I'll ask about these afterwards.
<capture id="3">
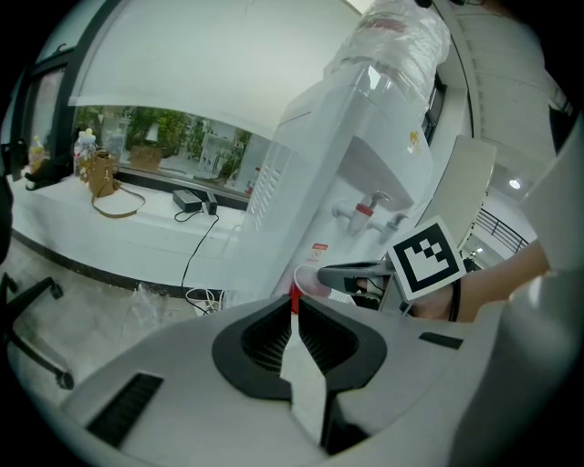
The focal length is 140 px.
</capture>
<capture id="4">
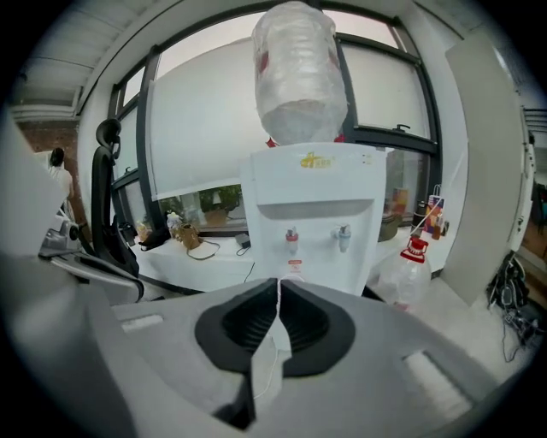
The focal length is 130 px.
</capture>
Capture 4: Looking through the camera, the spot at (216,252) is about 77 cm away.
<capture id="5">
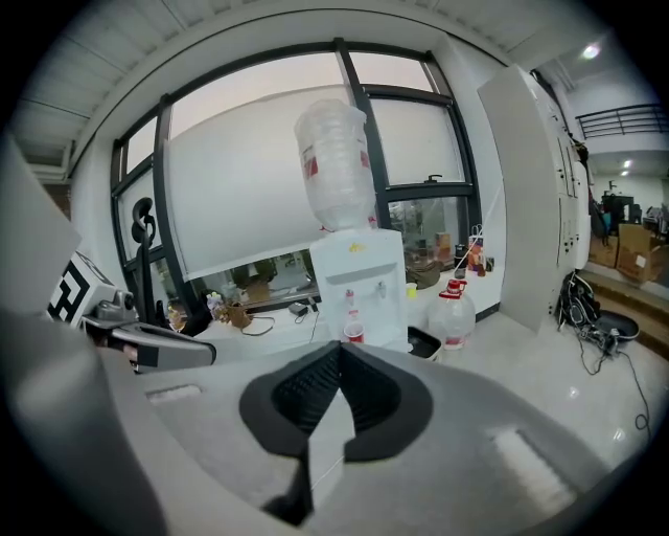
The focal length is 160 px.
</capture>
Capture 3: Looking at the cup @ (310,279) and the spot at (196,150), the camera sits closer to the cup @ (310,279).
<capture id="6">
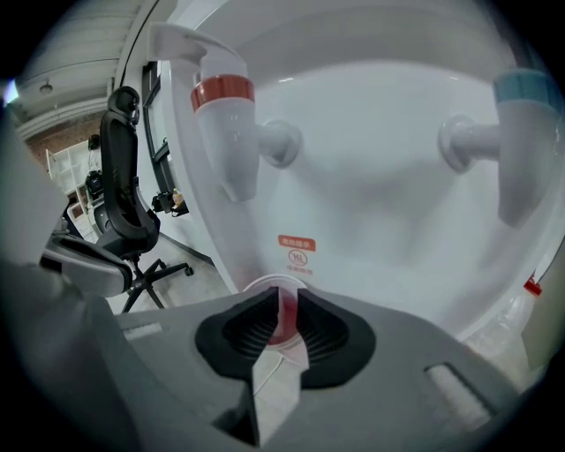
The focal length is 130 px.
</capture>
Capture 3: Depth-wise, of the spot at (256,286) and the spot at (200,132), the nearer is the spot at (256,286).
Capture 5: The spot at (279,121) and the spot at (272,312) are 141 cm apart.
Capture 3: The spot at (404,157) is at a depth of 16 cm.
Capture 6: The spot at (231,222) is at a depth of 12 cm.
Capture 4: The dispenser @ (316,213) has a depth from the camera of 28 cm.
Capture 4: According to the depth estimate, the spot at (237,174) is 89 cm from the camera.
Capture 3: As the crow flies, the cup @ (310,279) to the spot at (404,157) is 26 cm.
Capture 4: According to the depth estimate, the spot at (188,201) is 107 cm from the camera.
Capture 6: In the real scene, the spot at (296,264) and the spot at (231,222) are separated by 7 cm, point to point.
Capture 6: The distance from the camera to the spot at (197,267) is 94 cm.
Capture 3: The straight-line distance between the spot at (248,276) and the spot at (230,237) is 25 cm.
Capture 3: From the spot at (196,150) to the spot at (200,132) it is 10 cm.
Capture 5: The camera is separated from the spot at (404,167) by 103 cm.
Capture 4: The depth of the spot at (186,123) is 78 cm.
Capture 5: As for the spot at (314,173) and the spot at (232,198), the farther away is the spot at (232,198).
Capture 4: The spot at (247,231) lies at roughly 95 cm from the camera.
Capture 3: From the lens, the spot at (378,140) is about 13 cm away.
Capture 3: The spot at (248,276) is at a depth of 28 cm.
